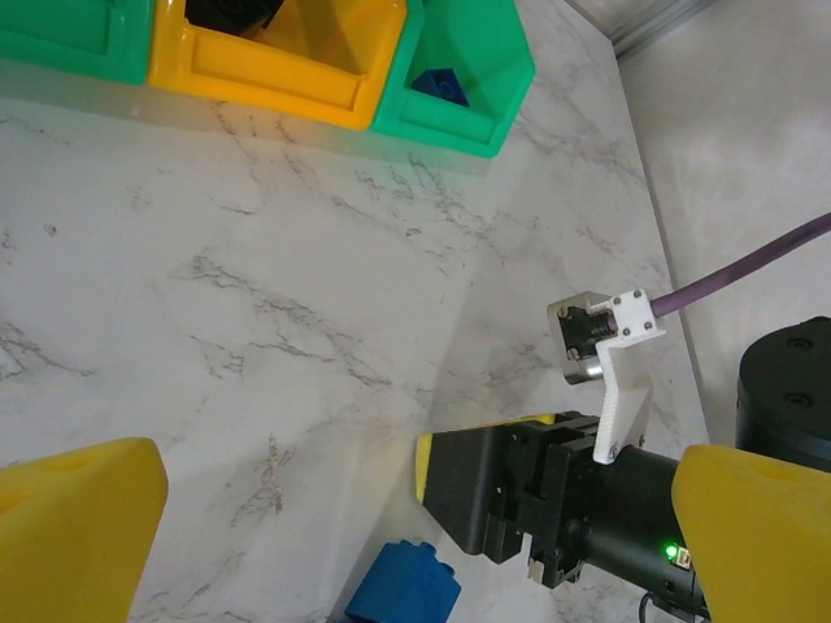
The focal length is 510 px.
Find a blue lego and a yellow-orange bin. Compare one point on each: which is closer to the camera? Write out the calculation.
Blue lego: pixel (408, 587), depth ≈ 22.9 cm
Yellow-orange bin: pixel (318, 64), depth ≈ 25.8 cm
Compare the depths: 22.9 < 25.8
Closer: blue lego
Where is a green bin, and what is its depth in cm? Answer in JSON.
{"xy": [474, 38], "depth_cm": 37.1}
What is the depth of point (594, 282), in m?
0.486
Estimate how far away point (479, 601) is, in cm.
29.3
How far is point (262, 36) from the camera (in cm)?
29.4
